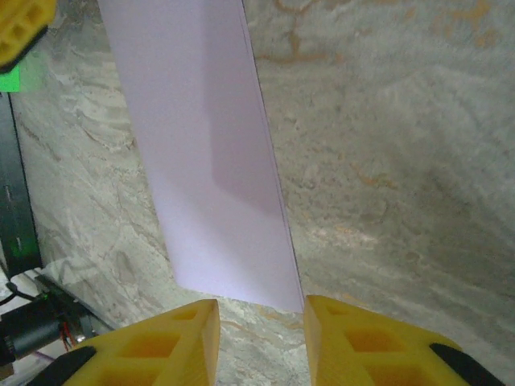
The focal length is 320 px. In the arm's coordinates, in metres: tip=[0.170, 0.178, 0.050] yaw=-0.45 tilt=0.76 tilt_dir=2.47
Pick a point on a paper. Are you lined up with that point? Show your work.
Paper: pixel (183, 52)
Spot straight below the gripper: (329, 263)
Offset right in the image ~ -0.078 m
Offset up in the image ~ 0.082 m
Image right, in the arm's axes = (cos(yaw), sin(yaw)) = (cos(-0.45), sin(-0.45)) = (0.900, -0.435)
Image up, in the arm's axes = (-sin(yaw), cos(yaw)) = (0.435, 0.900)
Move = offset right * image right + offset up * image up = -0.078 * (0.900, -0.435) + 0.082 * (0.435, 0.900) = (-0.035, 0.108) m
Goal = tip + move = (0.170, 0.178) + (-0.035, 0.108) = (0.135, 0.286) m
Distance to move = sqrt((-0.035)**2 + 0.108**2) = 0.114 m
Lined up (within 0.02 m)? 0.114 >= 0.02, so no
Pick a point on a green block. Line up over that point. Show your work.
Green block: pixel (10, 86)
Spot straight below the gripper: (329, 263)
Offset right in the image ~ -0.353 m
Offset up in the image ~ 0.080 m
Image right, in the arm's axes = (cos(yaw), sin(yaw)) = (cos(-0.45), sin(-0.45)) = (0.900, -0.435)
Image up, in the arm's axes = (-sin(yaw), cos(yaw)) = (0.435, 0.900)
Move = offset right * image right + offset up * image up = -0.353 * (0.900, -0.435) + 0.080 * (0.435, 0.900) = (-0.283, 0.226) m
Goal = tip + move = (0.170, 0.178) + (-0.283, 0.226) = (-0.113, 0.404) m
Distance to move = sqrt((-0.283)**2 + 0.226**2) = 0.362 m
Already lined up (within 0.02 m)? 0.362 >= 0.02, so no
